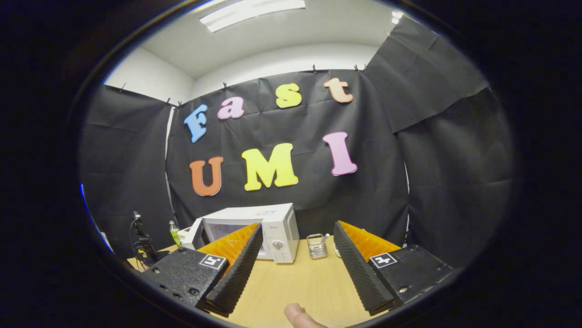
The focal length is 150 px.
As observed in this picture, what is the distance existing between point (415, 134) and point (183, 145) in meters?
1.573

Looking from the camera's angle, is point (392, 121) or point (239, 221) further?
point (392, 121)

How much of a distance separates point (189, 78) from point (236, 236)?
2010 millimetres

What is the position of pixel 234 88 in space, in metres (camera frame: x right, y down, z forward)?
(-0.499, -0.770, 1.017)

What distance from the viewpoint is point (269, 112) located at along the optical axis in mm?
960

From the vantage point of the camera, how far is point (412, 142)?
2.067 ft

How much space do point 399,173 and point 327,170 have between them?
0.490m

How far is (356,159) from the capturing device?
843mm

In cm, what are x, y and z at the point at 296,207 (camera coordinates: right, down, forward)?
(2.0, 27.7, 84.9)

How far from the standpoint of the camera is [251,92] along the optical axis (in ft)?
3.285

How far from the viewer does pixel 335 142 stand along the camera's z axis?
0.873m

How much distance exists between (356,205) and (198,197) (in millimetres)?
1067

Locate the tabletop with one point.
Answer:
(300,282)

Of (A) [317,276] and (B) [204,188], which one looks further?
(B) [204,188]

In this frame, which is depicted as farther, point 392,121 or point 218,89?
point 218,89

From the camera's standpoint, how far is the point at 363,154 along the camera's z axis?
84.4cm

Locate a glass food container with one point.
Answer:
(316, 246)

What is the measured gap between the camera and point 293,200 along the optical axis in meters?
0.860

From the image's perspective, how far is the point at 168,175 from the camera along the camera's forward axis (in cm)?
81.5
